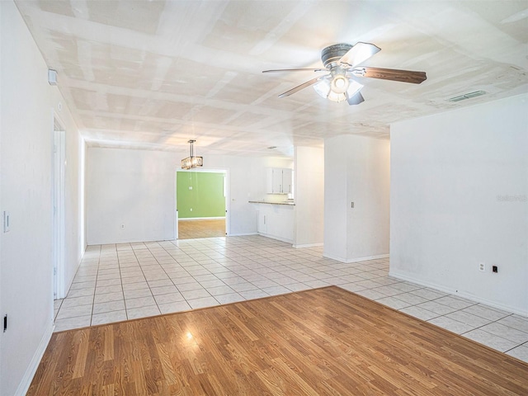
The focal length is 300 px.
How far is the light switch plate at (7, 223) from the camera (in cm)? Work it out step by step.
Edge pixels: (6, 210), (6, 232)
True span ≈ 11.7 cm
Span in pixels = 232 - 210 = 22 px
Depth = focal length · true span / span in pixels = 300 · 11.7 / 22 = 159.5 cm
